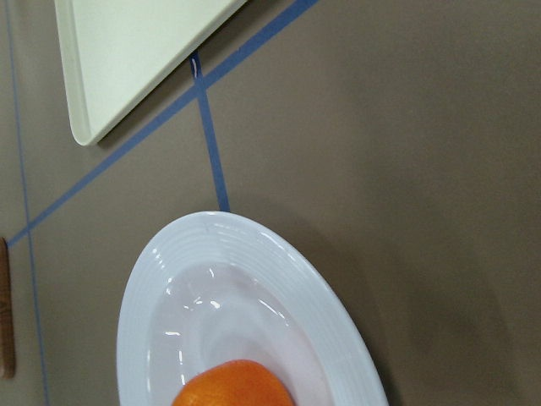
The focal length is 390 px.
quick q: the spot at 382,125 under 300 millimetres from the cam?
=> Yes.
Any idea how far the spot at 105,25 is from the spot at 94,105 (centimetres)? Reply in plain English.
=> The 3D distance between the spot at 105,25 and the spot at 94,105 comes to 7.8 centimetres.
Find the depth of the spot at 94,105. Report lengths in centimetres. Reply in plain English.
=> In camera coordinates, the spot at 94,105 has a depth of 39.7 centimetres.
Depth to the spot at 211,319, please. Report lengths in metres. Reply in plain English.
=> The camera sees the spot at 211,319 at a depth of 0.267 metres.
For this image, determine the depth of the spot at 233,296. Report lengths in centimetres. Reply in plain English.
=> In this image, the depth of the spot at 233,296 is roughly 24.9 centimetres.
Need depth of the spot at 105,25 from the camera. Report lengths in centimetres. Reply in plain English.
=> In camera coordinates, the spot at 105,25 has a depth of 38.2 centimetres.
